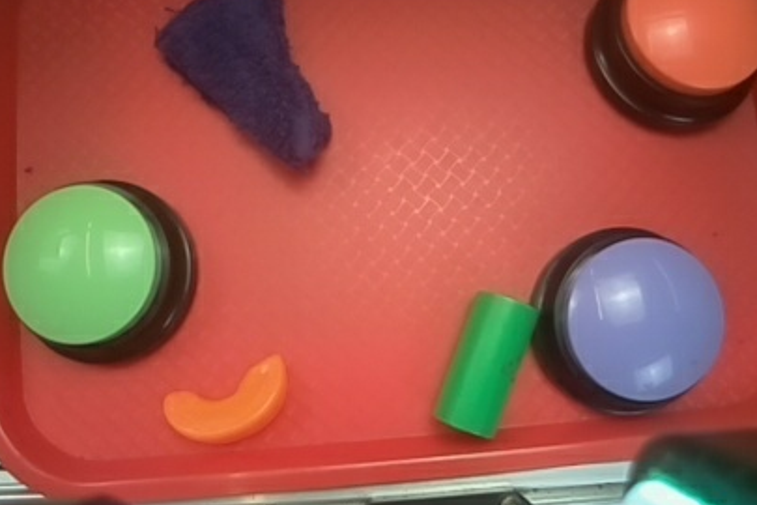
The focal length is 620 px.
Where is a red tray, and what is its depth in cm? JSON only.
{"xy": [393, 419], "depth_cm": 29.3}
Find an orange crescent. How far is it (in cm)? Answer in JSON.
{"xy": [227, 404], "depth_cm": 28.3}
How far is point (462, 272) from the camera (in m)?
0.300
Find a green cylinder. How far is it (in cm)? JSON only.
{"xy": [485, 363], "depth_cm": 27.1}
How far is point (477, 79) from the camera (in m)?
0.308
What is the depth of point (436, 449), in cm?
28.2
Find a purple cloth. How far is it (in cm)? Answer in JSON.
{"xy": [251, 53], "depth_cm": 29.6}
